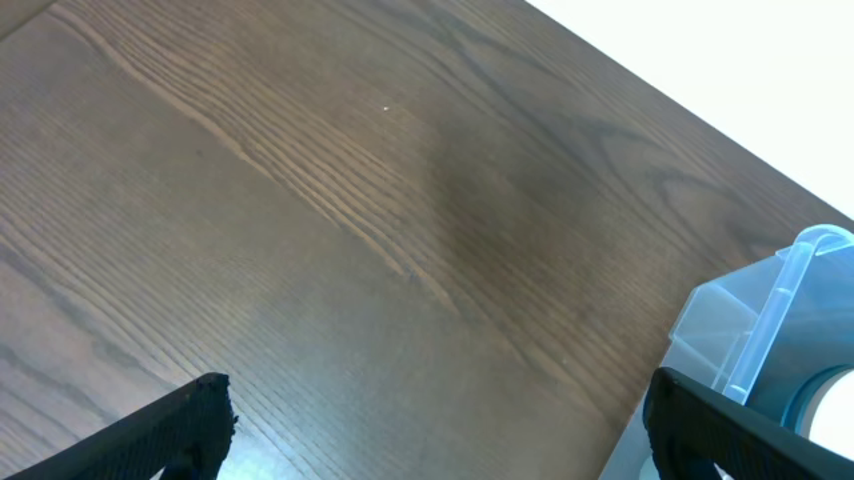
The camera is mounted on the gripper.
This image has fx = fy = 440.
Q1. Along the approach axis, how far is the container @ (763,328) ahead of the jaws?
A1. around 16.4 cm

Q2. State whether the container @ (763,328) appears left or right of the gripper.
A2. right

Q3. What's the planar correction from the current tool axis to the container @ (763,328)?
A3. right: 22.7 cm, down: 10.9 cm

